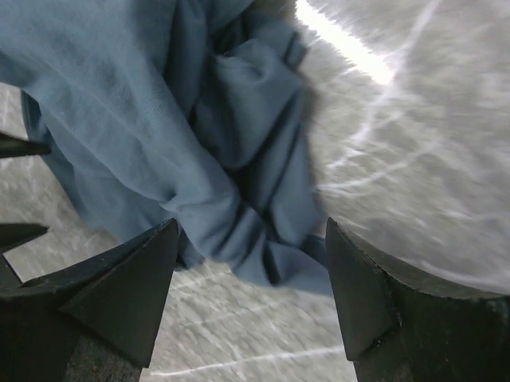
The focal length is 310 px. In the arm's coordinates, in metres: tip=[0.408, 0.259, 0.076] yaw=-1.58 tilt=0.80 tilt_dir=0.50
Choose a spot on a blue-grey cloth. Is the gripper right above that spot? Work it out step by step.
Blue-grey cloth: pixel (165, 103)
Spot straight below the gripper: (292, 204)
Offset right in the picture: about -0.044 m
Offset up in the picture: about 0.059 m
Picture right, in the arm's axes = (cos(yaw), sin(yaw)) = (cos(-1.58), sin(-1.58)) = (-0.009, -1.000)
Picture up, in the arm's axes = (-sin(yaw), cos(yaw)) = (1.000, -0.009)
Move = offset right * picture right + offset up * picture up = -0.044 * (-0.009, -1.000) + 0.059 * (1.000, -0.009) = (0.059, 0.043) m
New position = tip + move = (0.408, 0.259) + (0.059, 0.043) = (0.467, 0.302) m
Distance to move = sqrt(0.059^2 + 0.043^2) = 0.073 m
Lined up (within 0.02 m)? 0.073 >= 0.02, so no
